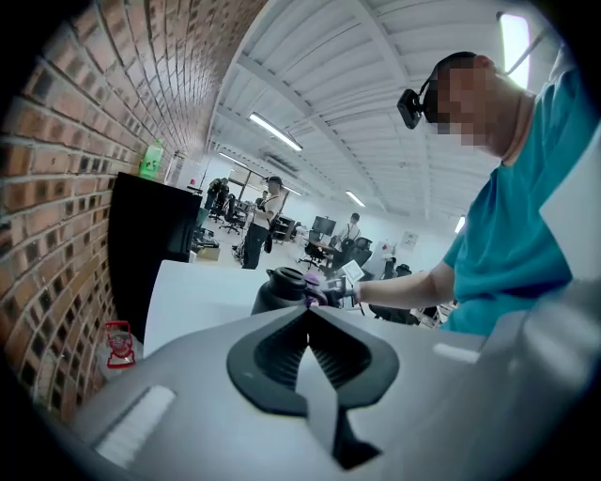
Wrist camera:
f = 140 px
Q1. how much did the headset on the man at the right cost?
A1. I can't tell its price from the photo.

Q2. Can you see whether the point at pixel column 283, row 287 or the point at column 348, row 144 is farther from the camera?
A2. point at column 348, row 144

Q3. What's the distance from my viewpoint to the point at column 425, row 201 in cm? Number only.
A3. 275

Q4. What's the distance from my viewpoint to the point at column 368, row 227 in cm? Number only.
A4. 427

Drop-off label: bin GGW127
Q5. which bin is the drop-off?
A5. bin GGW127

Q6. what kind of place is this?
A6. an office or lab-like workspace

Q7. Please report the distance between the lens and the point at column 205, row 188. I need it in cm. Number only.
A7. 427

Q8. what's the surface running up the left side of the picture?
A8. It's a brick wall.

